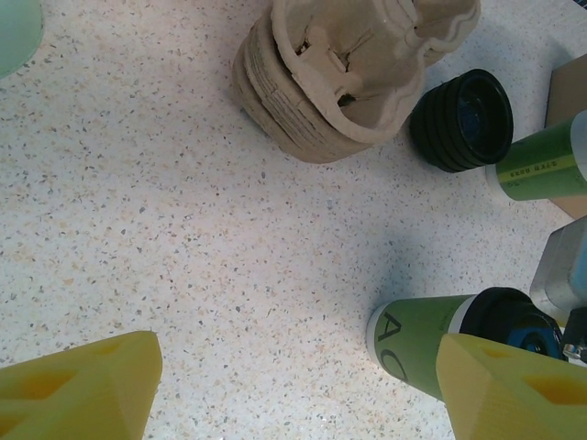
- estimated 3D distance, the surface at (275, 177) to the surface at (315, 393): 17 centimeters
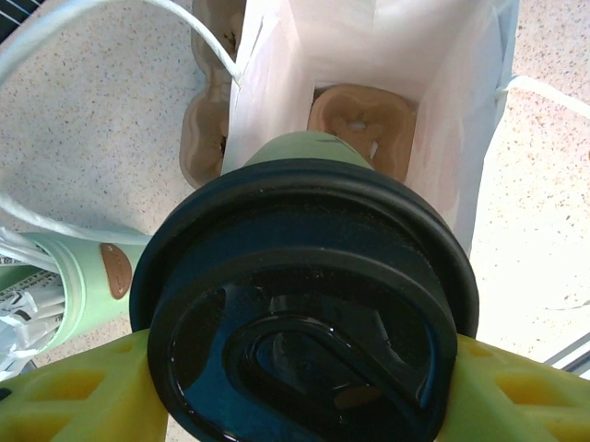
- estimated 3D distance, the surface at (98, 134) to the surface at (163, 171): 10 centimeters
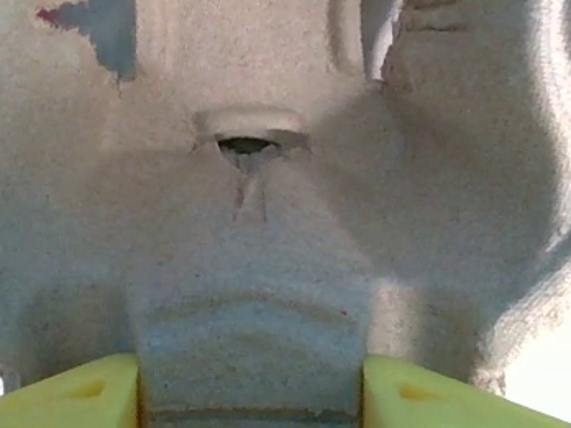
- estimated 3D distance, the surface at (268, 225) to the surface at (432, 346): 3 centimeters
